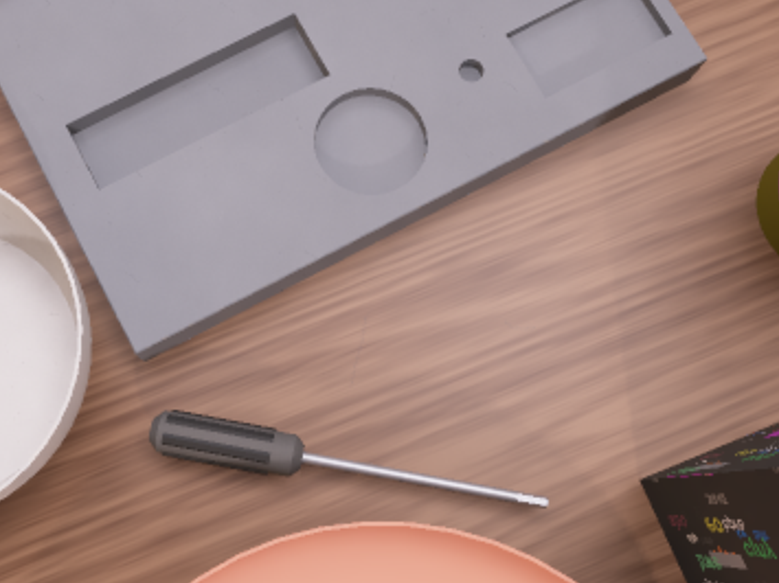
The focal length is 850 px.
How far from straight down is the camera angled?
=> Roughly 16 degrees
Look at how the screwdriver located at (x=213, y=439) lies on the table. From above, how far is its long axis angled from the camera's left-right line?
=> Roughly 9 degrees
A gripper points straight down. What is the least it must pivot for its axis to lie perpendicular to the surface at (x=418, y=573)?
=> Roughly 25 degrees
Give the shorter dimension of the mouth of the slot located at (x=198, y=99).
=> Roughly 3 centimetres
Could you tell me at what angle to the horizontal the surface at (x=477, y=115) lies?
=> Roughly 0 degrees
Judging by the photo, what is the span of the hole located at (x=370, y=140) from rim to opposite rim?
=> Roughly 4 centimetres
